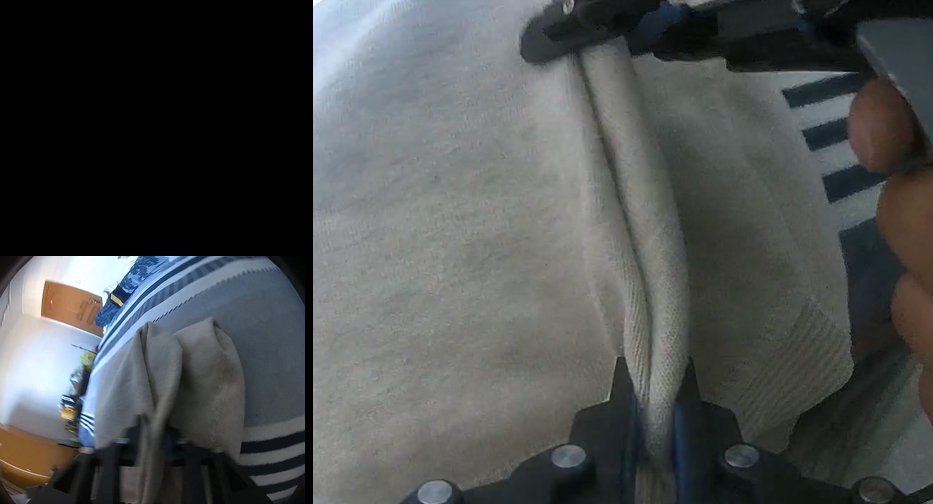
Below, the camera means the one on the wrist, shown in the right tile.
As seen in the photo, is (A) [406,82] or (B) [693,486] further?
(A) [406,82]

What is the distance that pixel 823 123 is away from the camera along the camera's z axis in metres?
0.190

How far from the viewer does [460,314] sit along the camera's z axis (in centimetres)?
12.5

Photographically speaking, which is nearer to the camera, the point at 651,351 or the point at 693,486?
the point at 693,486

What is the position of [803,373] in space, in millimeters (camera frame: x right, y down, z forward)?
(60, 41, 133)

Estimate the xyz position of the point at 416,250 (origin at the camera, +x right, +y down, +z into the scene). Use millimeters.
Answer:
(-68, -1, 132)

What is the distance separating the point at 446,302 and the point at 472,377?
25 millimetres

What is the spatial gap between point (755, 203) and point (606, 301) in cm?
6.2

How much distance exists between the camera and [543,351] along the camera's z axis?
4.74 inches

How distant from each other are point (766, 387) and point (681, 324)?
48 millimetres

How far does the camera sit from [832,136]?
0.618 ft

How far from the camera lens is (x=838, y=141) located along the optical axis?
18.8 cm

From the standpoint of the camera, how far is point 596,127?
122 mm

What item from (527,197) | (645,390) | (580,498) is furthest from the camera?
(527,197)

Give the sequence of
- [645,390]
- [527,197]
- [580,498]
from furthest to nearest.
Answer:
[527,197], [645,390], [580,498]

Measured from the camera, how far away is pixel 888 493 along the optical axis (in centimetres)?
5.8

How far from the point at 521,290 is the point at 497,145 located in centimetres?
4.7

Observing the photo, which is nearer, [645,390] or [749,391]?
[645,390]

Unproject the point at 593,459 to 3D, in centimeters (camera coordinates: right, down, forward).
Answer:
(-0.6, 4.0, 7.8)

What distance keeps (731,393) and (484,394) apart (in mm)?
74

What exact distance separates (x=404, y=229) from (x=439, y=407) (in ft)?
0.197

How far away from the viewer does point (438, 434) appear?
0.114 meters

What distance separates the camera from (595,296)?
0.120m
